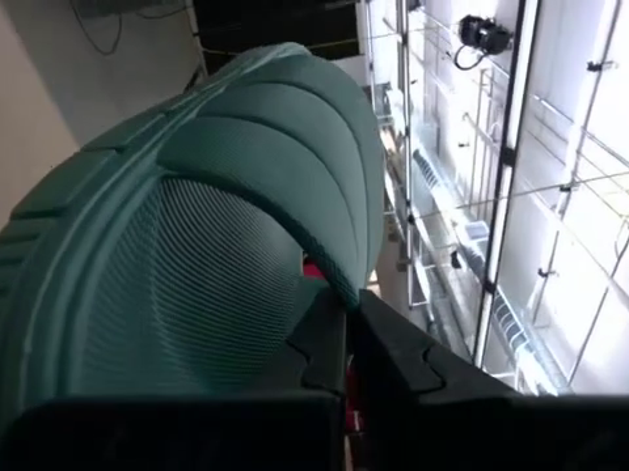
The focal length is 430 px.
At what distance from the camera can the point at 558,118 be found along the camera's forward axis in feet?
12.03

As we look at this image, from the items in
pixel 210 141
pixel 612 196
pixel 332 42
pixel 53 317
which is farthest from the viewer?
pixel 332 42

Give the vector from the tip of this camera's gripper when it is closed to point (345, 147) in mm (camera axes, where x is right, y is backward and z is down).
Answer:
(0, -11, -45)

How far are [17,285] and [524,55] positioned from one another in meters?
2.99

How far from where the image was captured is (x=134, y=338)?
0.334 feet

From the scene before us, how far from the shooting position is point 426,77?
546.6cm

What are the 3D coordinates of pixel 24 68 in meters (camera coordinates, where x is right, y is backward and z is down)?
(-0.191, -0.274, -0.110)

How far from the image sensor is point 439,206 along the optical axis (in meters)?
5.27

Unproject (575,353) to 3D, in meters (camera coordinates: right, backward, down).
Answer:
(2.402, -3.900, 1.091)

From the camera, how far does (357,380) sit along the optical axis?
3.56 inches

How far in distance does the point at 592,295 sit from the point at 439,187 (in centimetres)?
223.7

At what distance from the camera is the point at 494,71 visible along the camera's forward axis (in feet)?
14.30

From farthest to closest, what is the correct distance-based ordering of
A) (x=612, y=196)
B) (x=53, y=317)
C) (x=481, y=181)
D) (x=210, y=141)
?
(x=481, y=181)
(x=612, y=196)
(x=210, y=141)
(x=53, y=317)

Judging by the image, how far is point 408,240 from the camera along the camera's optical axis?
538.6 centimetres

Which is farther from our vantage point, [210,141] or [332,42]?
[332,42]

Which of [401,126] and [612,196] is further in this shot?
[401,126]

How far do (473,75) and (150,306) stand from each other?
5.32m

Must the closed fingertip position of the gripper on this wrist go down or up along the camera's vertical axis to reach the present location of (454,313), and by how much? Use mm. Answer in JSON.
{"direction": "down", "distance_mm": 888}

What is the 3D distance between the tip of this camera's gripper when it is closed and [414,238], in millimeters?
5479

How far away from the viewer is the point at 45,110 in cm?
28.9

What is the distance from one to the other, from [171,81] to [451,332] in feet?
13.22

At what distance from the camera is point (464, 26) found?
164.47 inches

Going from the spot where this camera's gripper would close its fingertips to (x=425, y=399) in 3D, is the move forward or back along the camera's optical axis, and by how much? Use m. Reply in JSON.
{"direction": "back", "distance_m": 0.053}

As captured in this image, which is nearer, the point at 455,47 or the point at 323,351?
the point at 323,351

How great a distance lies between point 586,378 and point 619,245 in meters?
1.35

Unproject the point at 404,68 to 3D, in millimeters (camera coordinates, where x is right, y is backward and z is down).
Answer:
(1137, -5412, -2119)

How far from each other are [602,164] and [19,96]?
12.879 ft
